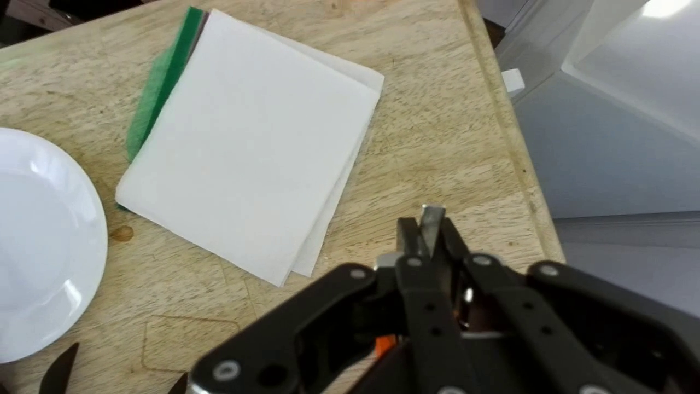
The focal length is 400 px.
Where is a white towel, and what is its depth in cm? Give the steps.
Position in the image: (247, 148)
Opposite edges: (205, 248), (304, 45)
Size in the image = sqrt((304 - 205)**2 + (248 - 45)**2) = 226 px
Real size ~ 17.3 cm
Distance from the camera = focal length * real size / size in the image = 400 * 17.3 / 226 = 30.6 cm
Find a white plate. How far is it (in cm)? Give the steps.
Position in the image: (43, 235)
Opposite edges: (53, 144), (53, 341)
Size in the image = 341 - 144 = 197 px
Real size ~ 14.2 cm
Distance from the camera = focal length * real size / size in the image = 400 * 14.2 / 197 = 28.8 cm
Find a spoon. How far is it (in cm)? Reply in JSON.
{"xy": [432, 221], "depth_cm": 16.0}
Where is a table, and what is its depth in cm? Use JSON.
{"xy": [454, 148], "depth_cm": 30.8}
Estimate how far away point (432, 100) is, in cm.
31.1
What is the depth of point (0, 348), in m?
0.288
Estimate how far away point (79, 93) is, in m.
0.313
